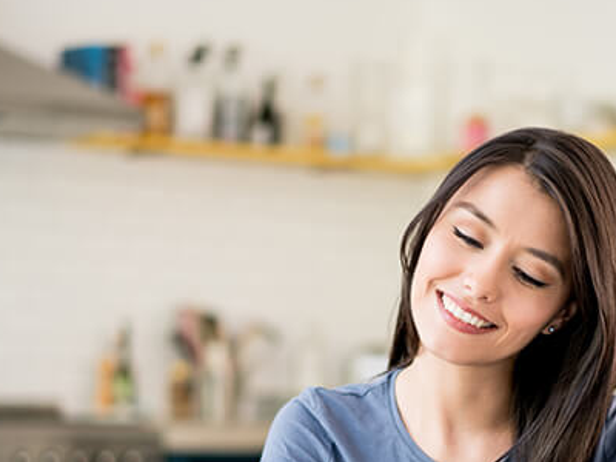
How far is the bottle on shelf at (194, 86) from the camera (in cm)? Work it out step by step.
Opposite edges: (196, 45), (192, 139)
True size ≈ 31.2 cm
Apparent size = √((196 − 192)² + (139 − 45)²) = 94 px
Focal length ≈ 1500 px
Distance from the camera = focal length × true size / apparent size = 1500 × 31.2 / 94 = 497.9 cm
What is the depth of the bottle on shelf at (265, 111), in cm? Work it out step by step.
Opposite edges: (269, 77), (269, 145)
True size ≈ 23.3 cm
Apparent size = 145 − 77 = 68 px
Distance from the camera = focal length × true size / apparent size = 1500 × 23.3 / 68 = 514.0 cm
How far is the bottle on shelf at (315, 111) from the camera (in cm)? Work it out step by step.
Opposite edges: (314, 74), (313, 148)
True size ≈ 25.9 cm
Apparent size = √((314 − 313)² + (148 − 74)²) = 74 px
Distance from the camera = focal length × true size / apparent size = 1500 × 25.9 / 74 = 525.0 cm
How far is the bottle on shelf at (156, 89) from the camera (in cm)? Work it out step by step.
Opposite edges: (154, 42), (154, 135)
True size ≈ 30.5 cm
Apparent size = 135 − 42 = 93 px
Distance from the camera = focal length × true size / apparent size = 1500 × 30.5 / 93 = 491.9 cm
